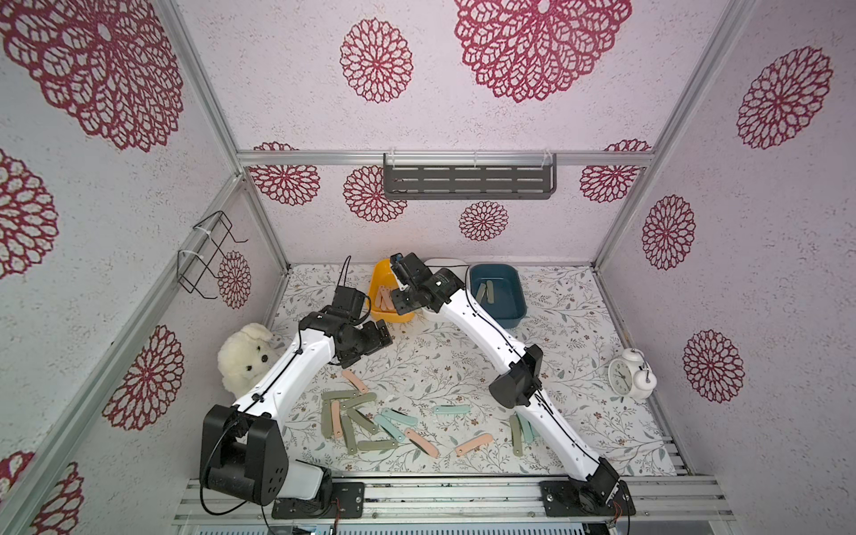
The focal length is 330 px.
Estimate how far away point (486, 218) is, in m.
1.143
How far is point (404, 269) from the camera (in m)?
0.718
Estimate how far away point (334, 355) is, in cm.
60.1
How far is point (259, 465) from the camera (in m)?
0.415
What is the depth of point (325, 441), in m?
0.841
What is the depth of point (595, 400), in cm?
90.9
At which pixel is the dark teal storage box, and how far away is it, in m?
(505, 279), 1.172 m
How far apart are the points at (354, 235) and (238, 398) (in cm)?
62.3
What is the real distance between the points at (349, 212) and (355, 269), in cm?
21.6
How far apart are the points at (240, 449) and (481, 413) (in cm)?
59.6
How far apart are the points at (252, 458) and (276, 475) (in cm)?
5.4
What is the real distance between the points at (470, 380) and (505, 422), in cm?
14.3
